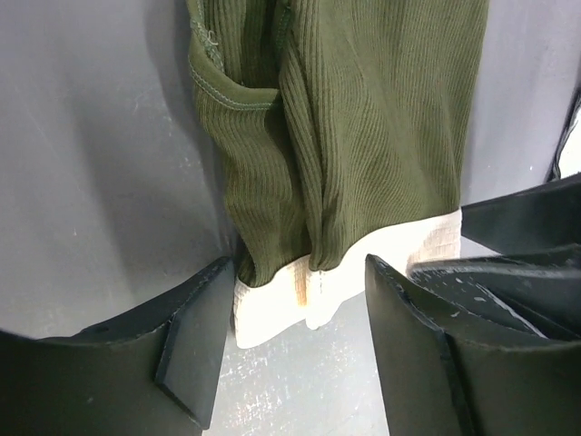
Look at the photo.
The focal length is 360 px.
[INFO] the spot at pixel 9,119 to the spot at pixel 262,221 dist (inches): 3.2
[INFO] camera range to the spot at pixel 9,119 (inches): 3.8
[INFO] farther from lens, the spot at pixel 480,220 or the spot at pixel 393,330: spot at pixel 480,220
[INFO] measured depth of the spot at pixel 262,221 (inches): 5.4
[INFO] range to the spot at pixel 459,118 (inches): 7.1
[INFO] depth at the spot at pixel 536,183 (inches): 11.7
